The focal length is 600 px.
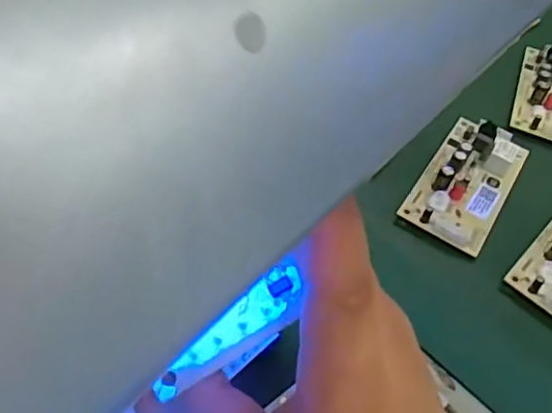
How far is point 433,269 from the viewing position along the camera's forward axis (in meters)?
0.365

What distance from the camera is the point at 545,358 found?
0.336 meters

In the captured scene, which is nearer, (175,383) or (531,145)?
(175,383)

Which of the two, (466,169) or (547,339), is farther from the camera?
(466,169)

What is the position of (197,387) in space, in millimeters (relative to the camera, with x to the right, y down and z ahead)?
(-22, 52, 173)

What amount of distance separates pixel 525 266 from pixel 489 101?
0.158 meters

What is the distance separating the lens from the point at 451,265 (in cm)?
36.3

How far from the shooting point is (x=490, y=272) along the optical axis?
35.4cm

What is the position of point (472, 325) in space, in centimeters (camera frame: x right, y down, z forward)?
(11.7, 7.1, 34.9)

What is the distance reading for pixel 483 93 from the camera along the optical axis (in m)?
0.461

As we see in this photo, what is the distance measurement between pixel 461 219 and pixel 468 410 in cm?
12.5

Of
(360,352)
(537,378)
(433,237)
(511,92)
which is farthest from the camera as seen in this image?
(511,92)

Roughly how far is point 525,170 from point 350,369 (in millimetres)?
313

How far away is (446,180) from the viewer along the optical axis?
0.378m

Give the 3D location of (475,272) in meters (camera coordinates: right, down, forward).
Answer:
(0.122, 0.040, 0.358)

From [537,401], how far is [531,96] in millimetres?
237

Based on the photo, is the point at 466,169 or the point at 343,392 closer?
the point at 343,392

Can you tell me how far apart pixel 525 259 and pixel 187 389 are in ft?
0.842

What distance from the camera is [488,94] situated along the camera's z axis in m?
0.461

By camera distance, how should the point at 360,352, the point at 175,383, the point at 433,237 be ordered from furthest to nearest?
the point at 433,237, the point at 175,383, the point at 360,352

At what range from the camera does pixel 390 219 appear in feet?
1.245

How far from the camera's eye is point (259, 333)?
0.576 feet

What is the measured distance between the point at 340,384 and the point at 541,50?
0.440m
